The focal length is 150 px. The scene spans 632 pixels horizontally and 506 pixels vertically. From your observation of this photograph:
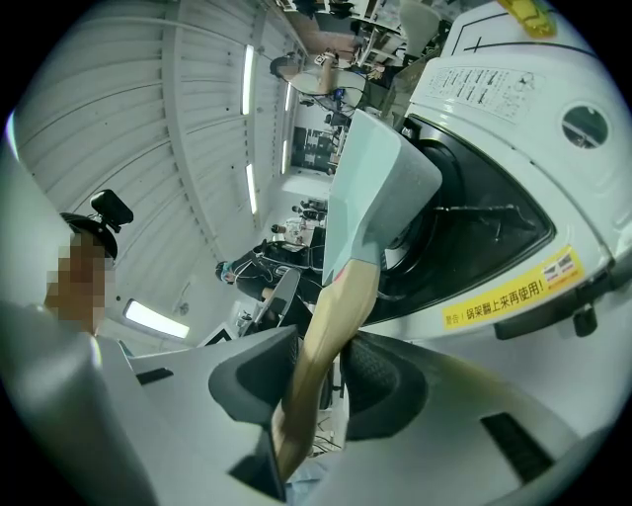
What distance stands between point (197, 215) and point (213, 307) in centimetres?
249.9

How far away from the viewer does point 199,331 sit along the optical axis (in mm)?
2759

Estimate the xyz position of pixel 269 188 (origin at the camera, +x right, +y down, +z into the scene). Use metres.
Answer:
(-1.880, -2.543, 5.263)

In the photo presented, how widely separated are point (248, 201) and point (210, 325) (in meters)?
3.79

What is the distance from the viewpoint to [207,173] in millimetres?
2242

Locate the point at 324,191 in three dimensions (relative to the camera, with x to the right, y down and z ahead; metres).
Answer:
(0.227, -2.428, 5.423)

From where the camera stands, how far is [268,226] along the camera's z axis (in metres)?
5.53

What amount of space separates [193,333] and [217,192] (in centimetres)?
316.4

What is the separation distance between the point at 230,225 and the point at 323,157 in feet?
14.74

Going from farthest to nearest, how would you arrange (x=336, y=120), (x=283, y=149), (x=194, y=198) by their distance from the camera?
(x=283, y=149)
(x=336, y=120)
(x=194, y=198)

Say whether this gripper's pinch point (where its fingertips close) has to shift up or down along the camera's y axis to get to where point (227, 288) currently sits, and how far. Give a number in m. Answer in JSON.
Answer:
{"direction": "down", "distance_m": 0.925}

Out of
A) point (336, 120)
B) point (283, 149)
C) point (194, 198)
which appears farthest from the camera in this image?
point (283, 149)

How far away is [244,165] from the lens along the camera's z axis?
344.4cm

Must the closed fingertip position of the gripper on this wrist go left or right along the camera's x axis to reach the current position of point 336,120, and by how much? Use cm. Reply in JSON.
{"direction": "right", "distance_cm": 55.6}

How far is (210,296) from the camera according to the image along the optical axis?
3225 mm

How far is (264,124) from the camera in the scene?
3.52 meters

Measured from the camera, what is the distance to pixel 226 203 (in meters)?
3.17

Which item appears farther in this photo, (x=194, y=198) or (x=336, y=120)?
(x=336, y=120)

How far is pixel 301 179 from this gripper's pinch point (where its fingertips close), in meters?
6.24

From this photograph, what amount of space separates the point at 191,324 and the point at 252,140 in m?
4.62

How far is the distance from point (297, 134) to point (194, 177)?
4.89 meters

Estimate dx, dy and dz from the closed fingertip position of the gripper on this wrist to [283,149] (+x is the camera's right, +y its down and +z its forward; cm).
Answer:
(-133.2, -413.7, 491.1)

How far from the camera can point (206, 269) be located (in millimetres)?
2922

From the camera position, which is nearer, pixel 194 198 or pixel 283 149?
pixel 194 198

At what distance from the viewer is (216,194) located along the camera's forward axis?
271.5 cm

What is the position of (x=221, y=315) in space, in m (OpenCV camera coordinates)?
(-2.771, 1.742, 3.672)
